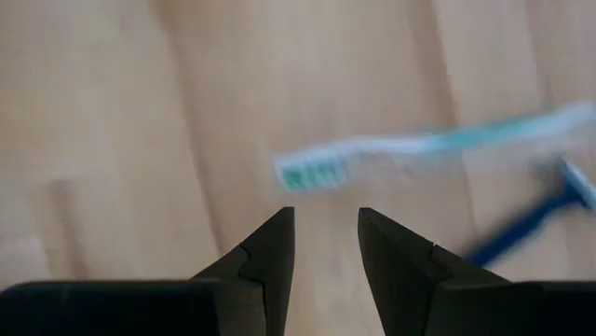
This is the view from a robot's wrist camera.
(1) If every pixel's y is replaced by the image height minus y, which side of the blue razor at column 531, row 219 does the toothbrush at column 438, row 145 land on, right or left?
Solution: left
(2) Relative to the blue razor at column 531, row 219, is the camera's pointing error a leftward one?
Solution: yes
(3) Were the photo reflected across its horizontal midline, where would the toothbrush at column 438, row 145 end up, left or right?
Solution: right
